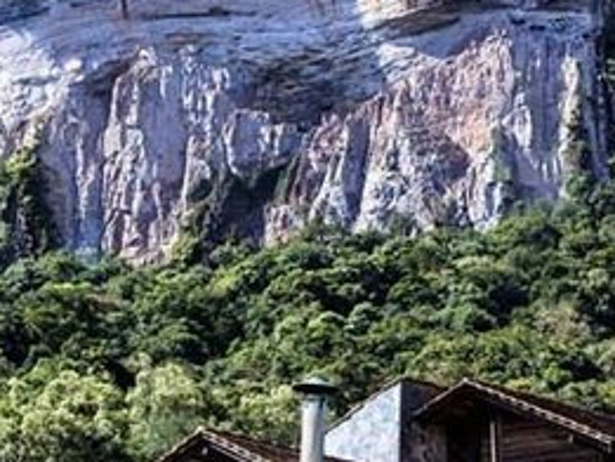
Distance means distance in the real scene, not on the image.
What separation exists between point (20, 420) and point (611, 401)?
24440 millimetres

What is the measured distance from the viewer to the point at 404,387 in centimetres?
3244

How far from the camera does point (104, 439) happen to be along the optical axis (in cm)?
6344

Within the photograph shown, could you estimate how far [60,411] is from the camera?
6336cm

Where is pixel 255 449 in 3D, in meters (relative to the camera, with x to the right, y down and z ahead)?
(-0.65, 2.73, 27.32)

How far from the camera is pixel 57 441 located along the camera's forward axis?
61.0m

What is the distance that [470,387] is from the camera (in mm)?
30581

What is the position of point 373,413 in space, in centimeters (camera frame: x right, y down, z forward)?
(99, 275, 3275)

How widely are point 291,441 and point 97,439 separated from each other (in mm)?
5720

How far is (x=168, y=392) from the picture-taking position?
228 ft

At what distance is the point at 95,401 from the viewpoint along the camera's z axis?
69.2 meters

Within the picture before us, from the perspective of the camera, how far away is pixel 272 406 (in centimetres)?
6899

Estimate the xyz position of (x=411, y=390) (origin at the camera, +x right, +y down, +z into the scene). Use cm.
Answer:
(155, 238, 3256)

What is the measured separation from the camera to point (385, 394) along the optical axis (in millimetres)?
32709

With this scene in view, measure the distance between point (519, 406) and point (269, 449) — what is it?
4.00 metres
